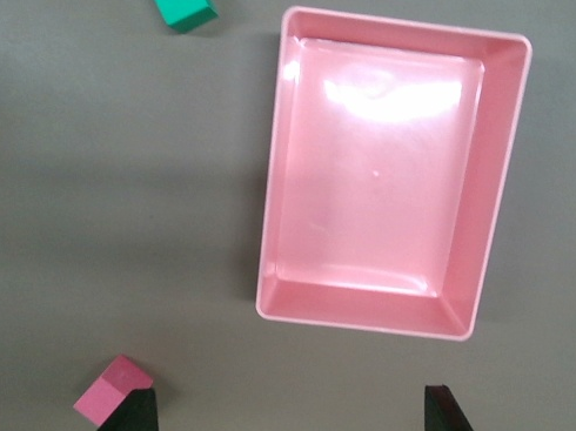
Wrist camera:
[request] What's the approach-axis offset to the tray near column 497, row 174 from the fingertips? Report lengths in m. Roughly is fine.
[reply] 0.32 m
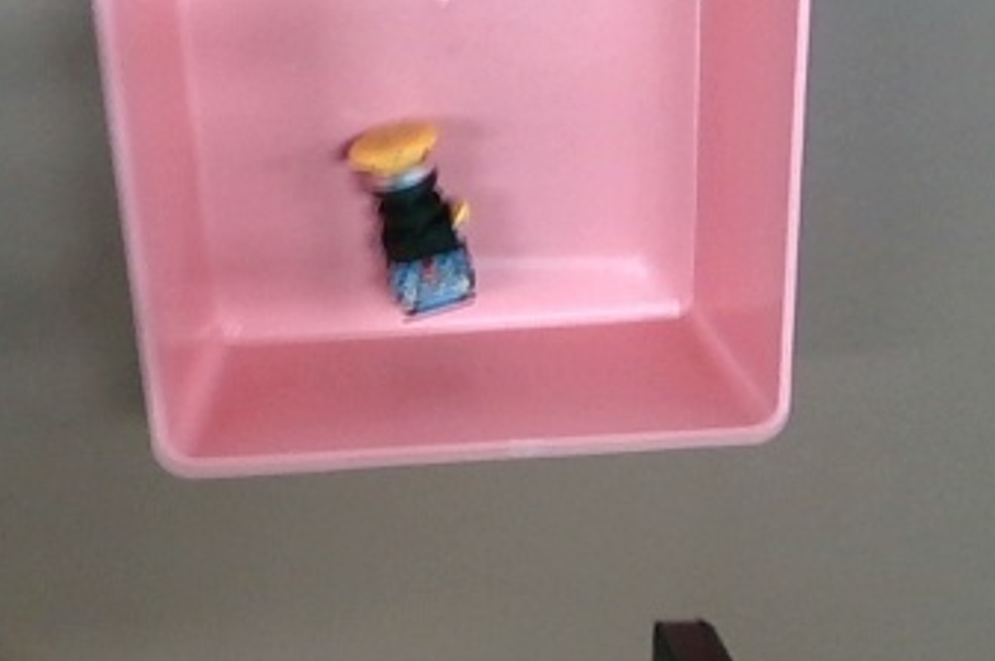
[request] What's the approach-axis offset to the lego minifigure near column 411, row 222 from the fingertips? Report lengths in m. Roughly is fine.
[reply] 0.33 m
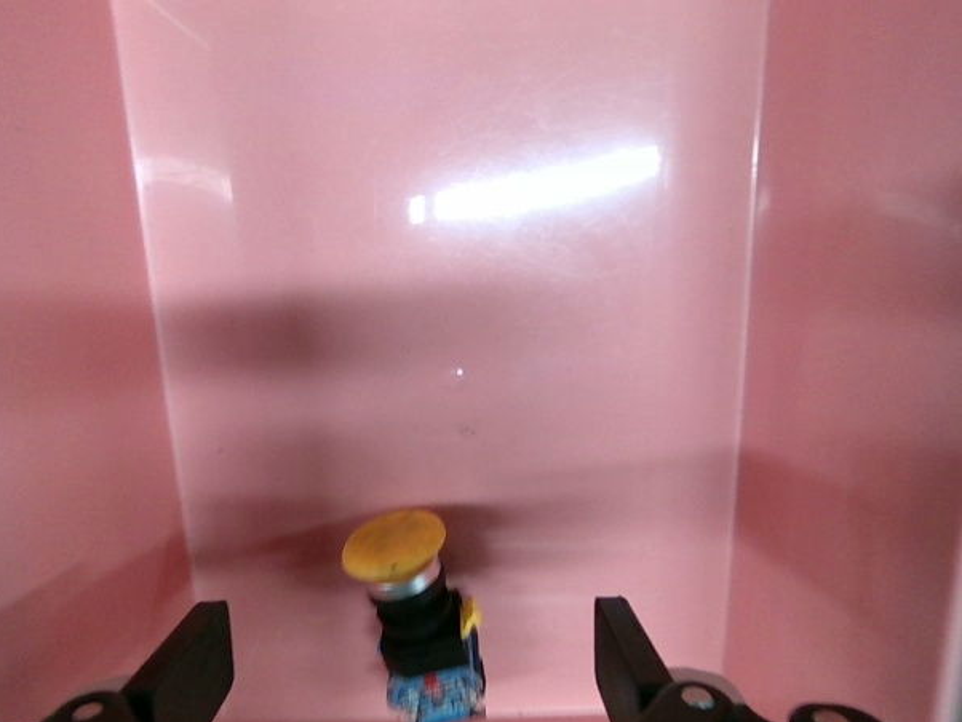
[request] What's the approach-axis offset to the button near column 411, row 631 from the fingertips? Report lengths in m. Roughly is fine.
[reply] 0.05 m
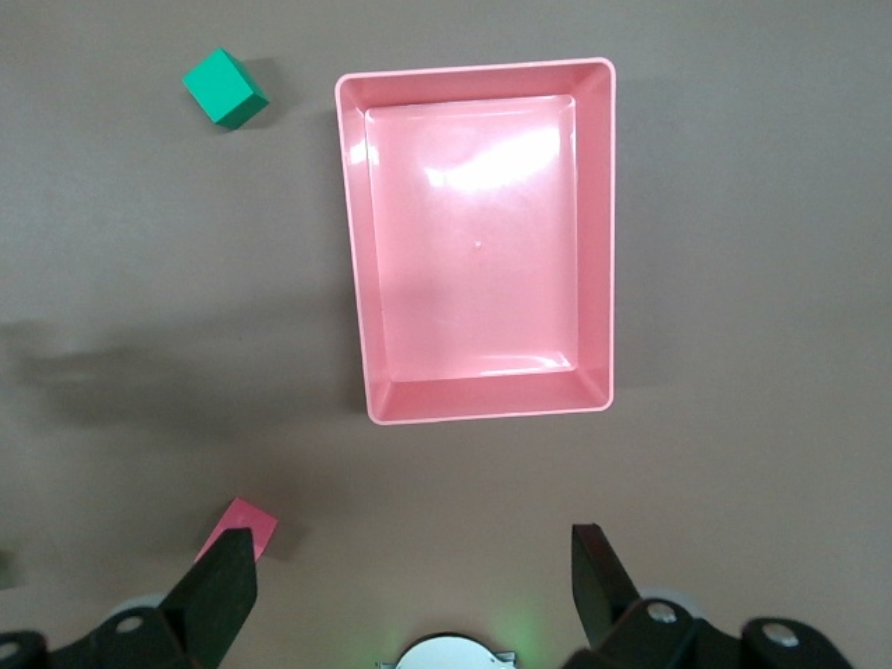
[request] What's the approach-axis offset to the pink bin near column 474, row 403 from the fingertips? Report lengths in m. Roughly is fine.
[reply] 0.39 m
